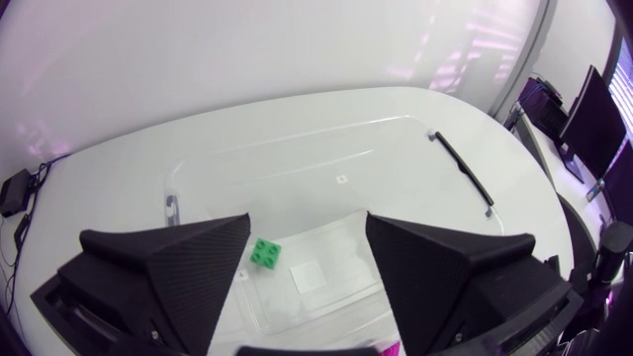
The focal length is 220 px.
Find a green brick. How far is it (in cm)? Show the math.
Position in the image: (264, 253)
Edges: (252, 249), (277, 257)
Size in pixels = √((277 - 252)² + (257 - 249)²) = 26 px
Real size ≈ 3.4 cm
Depth = focal length · real size / size in pixels = 220 · 3.4 / 26 = 28.8 cm
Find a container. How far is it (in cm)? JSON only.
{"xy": [296, 148], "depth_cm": 21.0}
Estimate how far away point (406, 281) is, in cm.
7.4
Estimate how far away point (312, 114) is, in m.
0.509
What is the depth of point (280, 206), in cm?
34.8
